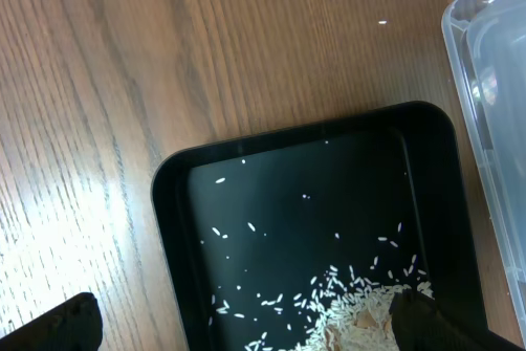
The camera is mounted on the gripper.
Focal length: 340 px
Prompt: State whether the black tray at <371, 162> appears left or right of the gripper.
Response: Right, judging by the image.

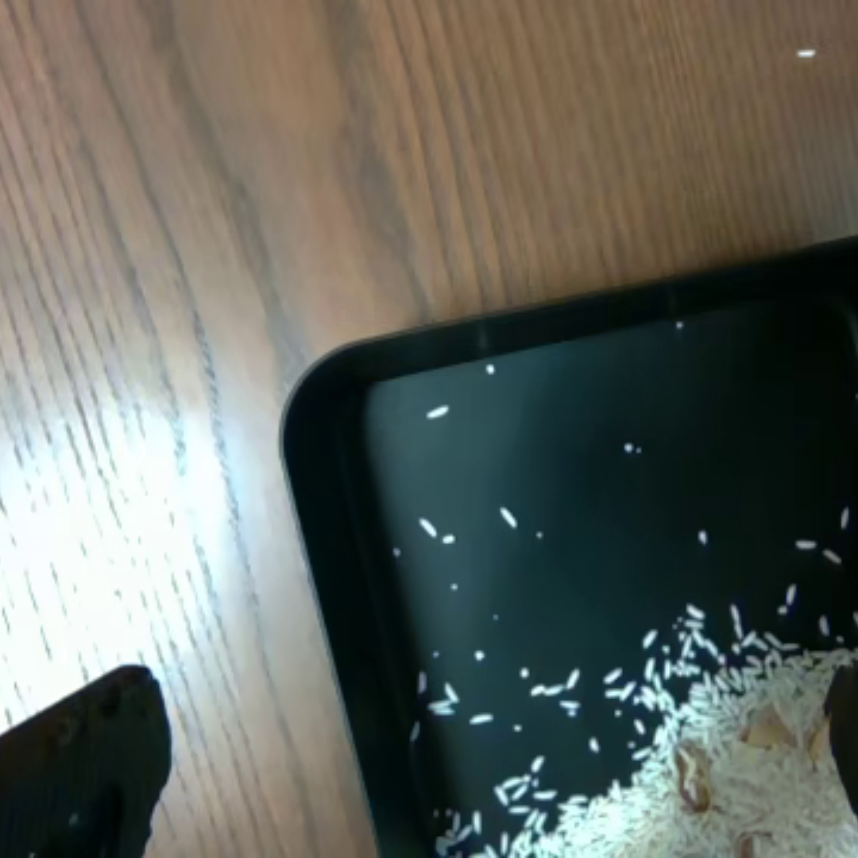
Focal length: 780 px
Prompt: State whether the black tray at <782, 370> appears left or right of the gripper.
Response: Right, judging by the image.

